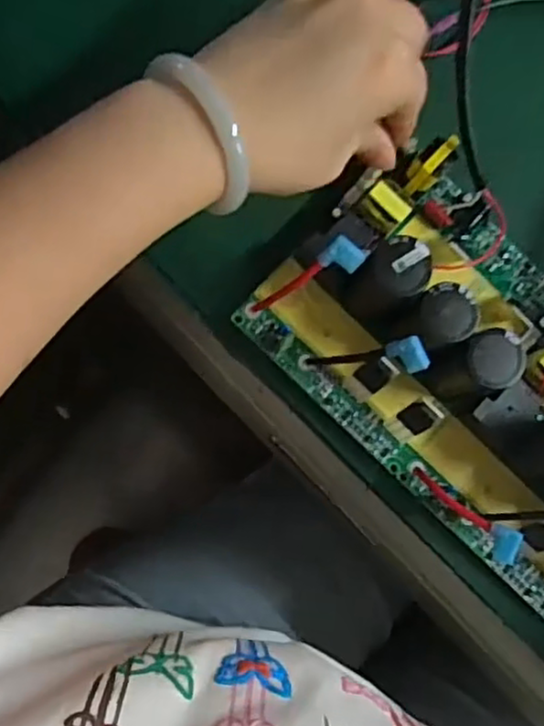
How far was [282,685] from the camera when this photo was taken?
25.0 cm

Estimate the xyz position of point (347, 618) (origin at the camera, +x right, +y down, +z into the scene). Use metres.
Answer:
(0.059, 0.201, 0.515)

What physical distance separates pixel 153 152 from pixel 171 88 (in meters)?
0.024

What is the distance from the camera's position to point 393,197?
0.364 meters

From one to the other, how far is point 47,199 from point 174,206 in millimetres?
49

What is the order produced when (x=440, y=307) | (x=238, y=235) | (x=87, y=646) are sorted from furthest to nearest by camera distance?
(x=238, y=235)
(x=440, y=307)
(x=87, y=646)

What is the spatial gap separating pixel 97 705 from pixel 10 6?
34.4 centimetres

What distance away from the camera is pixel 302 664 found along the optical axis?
272 millimetres

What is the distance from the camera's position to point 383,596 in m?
0.551

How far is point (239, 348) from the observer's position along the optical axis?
376 mm

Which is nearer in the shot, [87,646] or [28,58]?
[87,646]

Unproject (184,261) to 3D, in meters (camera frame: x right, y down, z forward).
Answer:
(-0.046, -0.051, 0.362)

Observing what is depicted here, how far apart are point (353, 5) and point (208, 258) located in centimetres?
12.8

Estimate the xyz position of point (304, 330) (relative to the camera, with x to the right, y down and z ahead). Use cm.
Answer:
(1.7, -1.5, 37.1)

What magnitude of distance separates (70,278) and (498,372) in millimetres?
198

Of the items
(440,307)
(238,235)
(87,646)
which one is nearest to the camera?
(87,646)

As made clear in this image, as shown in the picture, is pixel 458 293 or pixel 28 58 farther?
pixel 28 58

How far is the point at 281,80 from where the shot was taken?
0.920 ft

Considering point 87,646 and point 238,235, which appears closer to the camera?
point 87,646

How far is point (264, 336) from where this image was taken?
0.365m

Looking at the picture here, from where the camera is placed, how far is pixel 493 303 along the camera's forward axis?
388mm

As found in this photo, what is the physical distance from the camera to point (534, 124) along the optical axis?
0.426 meters

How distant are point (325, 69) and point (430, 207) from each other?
12.2cm
